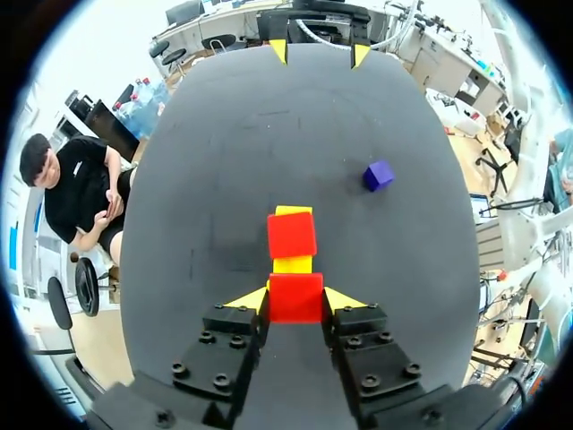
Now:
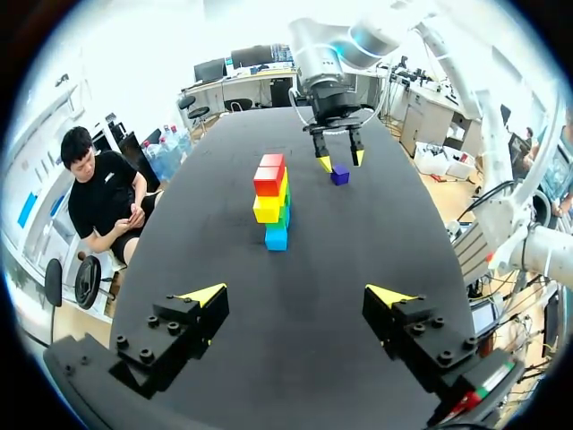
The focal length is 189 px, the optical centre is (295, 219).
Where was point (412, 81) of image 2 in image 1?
[428, 26]
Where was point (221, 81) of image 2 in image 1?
[198, 20]
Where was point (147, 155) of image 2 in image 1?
[119, 117]
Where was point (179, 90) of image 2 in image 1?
[150, 39]
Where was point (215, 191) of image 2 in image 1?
[192, 202]
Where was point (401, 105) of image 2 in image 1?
[410, 45]
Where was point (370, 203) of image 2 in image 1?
[413, 225]
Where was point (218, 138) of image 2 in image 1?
[188, 99]
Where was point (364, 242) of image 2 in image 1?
[402, 288]
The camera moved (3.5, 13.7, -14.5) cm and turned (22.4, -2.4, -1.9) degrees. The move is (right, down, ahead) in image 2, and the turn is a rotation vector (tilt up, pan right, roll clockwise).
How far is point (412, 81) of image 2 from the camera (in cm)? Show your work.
Same point in image 1: (428, 26)
Lens distortion: too large to triangulate
Estimated depth: about 137.8 cm
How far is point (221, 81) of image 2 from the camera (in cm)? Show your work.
Same point in image 1: (198, 20)
Lens distortion: too large to triangulate
Estimated depth: about 191.7 cm
